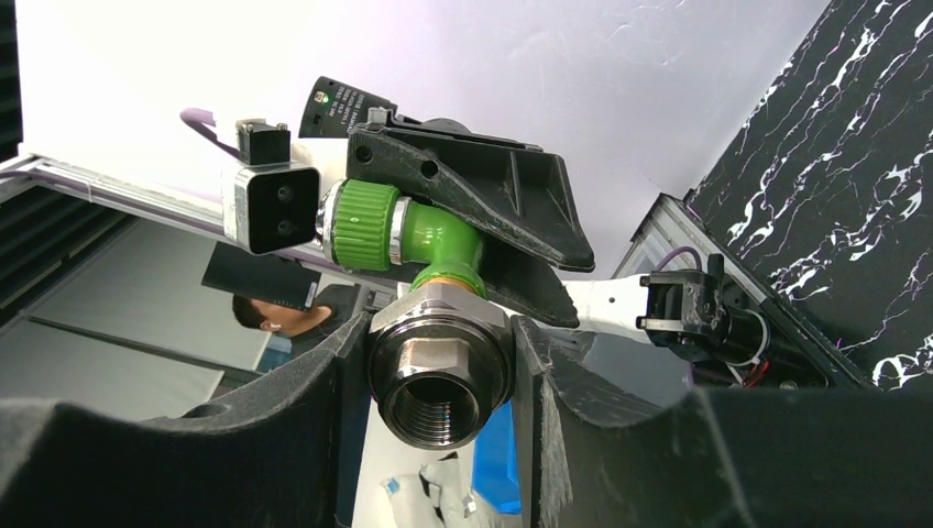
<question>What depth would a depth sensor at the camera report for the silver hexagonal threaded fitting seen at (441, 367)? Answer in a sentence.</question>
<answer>The silver hexagonal threaded fitting seen at (441, 367) sits about 11.3 cm away.</answer>
